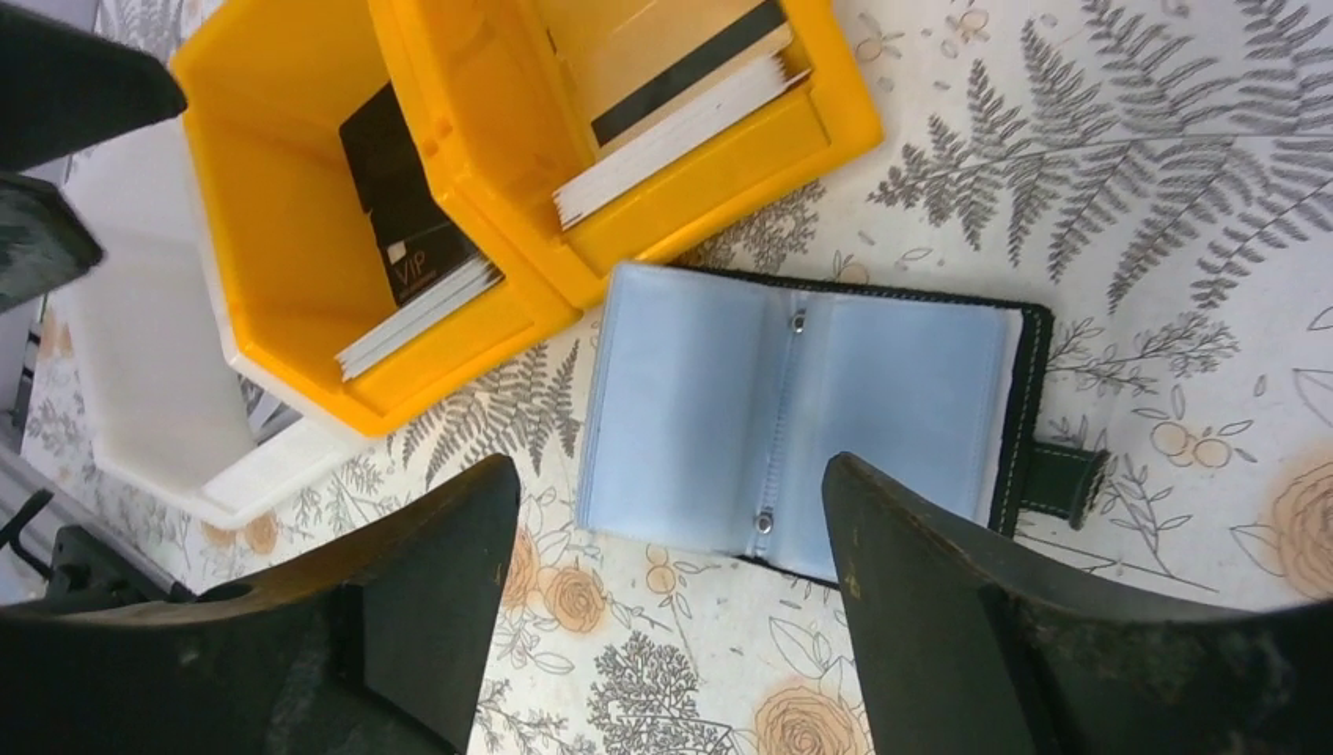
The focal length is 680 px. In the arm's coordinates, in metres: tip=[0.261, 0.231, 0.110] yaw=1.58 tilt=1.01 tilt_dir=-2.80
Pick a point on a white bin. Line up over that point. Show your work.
White bin: at (168, 423)
Where the gripper would land: (800, 452)
Error right in the picture: about -0.314 m
Error up in the picture: about 0.011 m
Picture right, in the arm's axes = (cos(yaw), sin(yaw)) = (cos(1.58), sin(1.58)) = (-0.009, 1.000)
Picture up, in the arm's axes = (-sin(yaw), cos(yaw)) = (-1.000, -0.009)
Move = error right * picture right + error up * picture up = -0.314 * (-0.009, 1.000) + 0.011 * (-1.000, -0.009) = (-0.008, -0.314) m
New position = tip + move = (0.261, 0.231) + (-0.008, -0.314) = (0.253, -0.083) m
Distance to move = sqrt((-0.008)^2 + (-0.314)^2) = 0.314 m
Lined up before moving (within 0.02 m)? 0.314 >= 0.02, so no
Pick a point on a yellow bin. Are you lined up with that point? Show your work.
Yellow bin: at (469, 55)
Where the gripper would land: (800, 452)
Error right in the picture: about -0.098 m
Error up in the picture: about 0.138 m
Picture right, in the arm's axes = (cos(yaw), sin(yaw)) = (cos(1.58), sin(1.58)) = (-0.009, 1.000)
Picture up, in the arm's axes = (-sin(yaw), cos(yaw)) = (-1.000, -0.009)
Move = error right * picture right + error up * picture up = -0.098 * (-0.009, 1.000) + 0.138 * (-1.000, -0.009) = (-0.137, -0.099) m
New position = tip + move = (0.261, 0.231) + (-0.137, -0.099) = (0.124, 0.132) m
Distance to move = sqrt((-0.137)^2 + (-0.099)^2) = 0.169 m
Lined up (within 0.02 m)? 0.169 >= 0.02, so no
